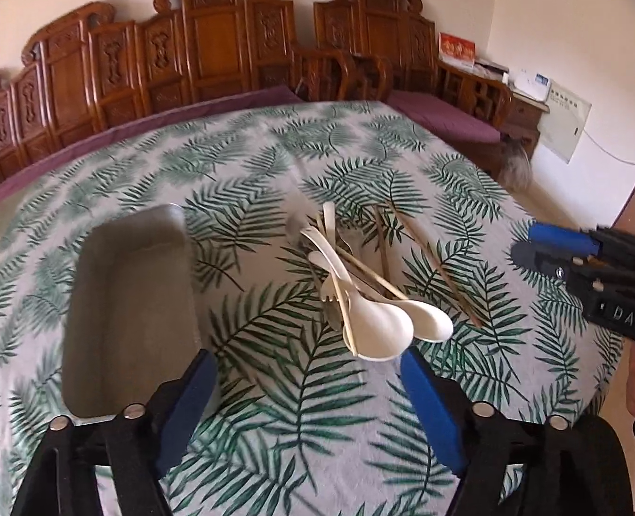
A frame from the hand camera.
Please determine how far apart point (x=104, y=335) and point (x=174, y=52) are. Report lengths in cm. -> 124.0
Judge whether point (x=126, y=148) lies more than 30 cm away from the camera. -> yes
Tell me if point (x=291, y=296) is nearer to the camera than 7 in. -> no
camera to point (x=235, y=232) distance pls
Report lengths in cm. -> 32.2
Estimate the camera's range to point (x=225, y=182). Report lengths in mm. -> 393
